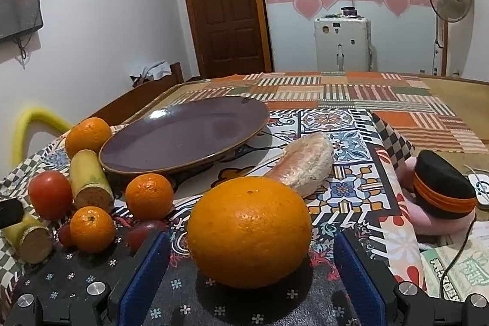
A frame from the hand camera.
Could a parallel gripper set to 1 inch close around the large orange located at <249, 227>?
nope
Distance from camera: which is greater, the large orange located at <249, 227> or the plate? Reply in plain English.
The plate, I'd say.
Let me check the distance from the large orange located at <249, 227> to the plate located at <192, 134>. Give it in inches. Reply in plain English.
Just about 8.4 inches.
